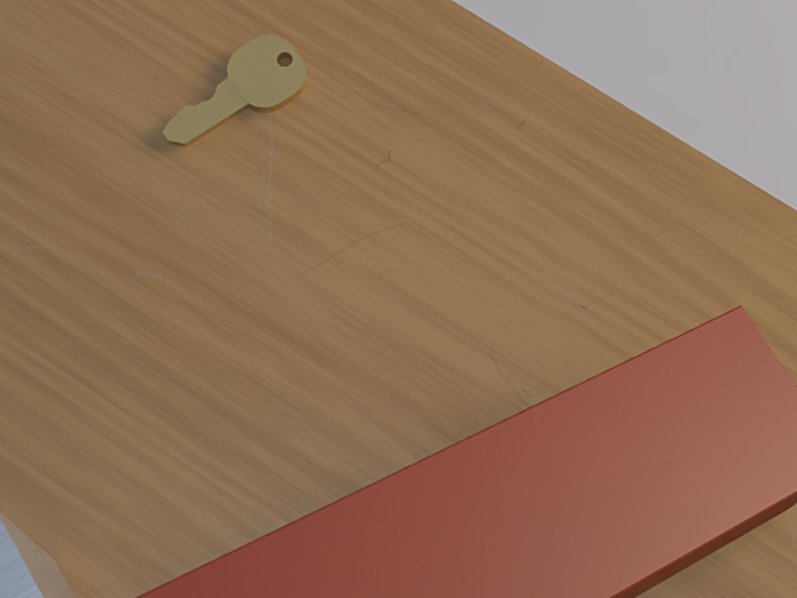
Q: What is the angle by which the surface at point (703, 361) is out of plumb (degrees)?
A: 67
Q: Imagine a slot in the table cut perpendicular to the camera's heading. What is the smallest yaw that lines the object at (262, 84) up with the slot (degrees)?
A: 35
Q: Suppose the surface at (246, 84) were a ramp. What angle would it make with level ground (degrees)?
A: 0
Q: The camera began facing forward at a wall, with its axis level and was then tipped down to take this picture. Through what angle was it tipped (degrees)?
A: 72
